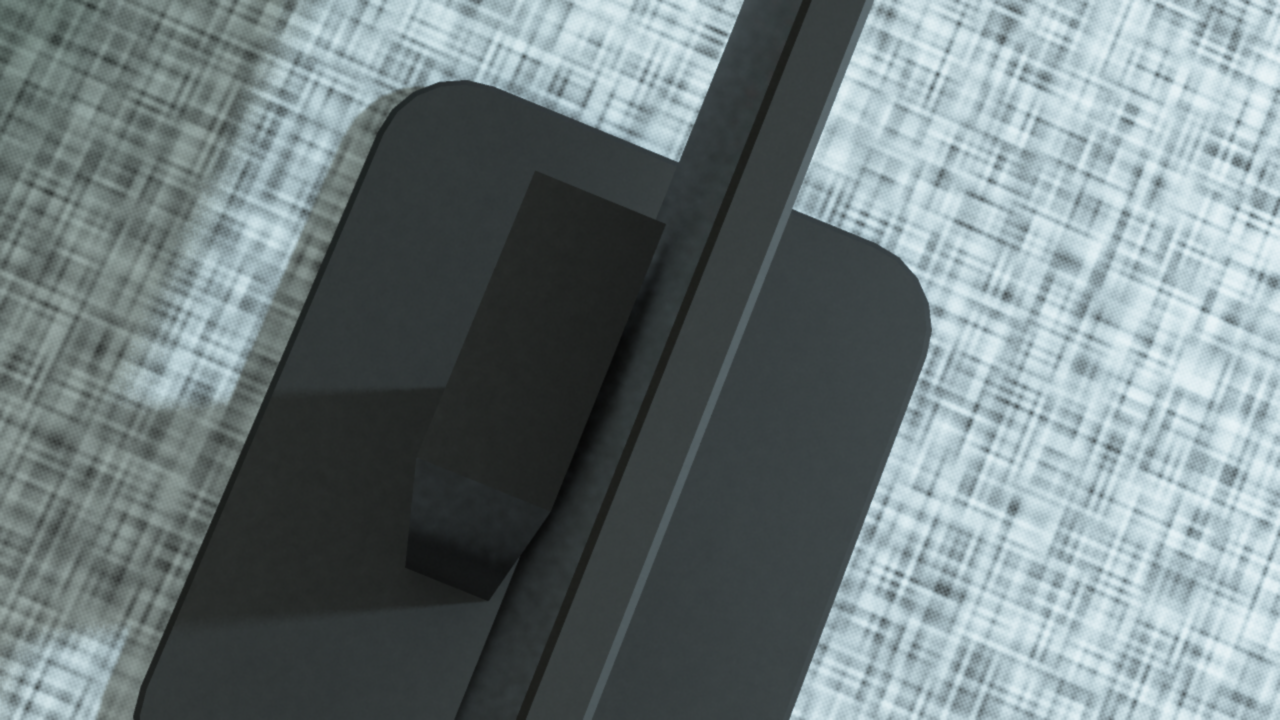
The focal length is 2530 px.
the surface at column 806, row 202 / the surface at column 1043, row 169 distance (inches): 2.8
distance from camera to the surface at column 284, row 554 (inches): 27.6
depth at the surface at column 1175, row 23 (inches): 29.9
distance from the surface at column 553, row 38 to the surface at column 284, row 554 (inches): 6.7
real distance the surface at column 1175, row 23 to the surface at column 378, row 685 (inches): 12.1
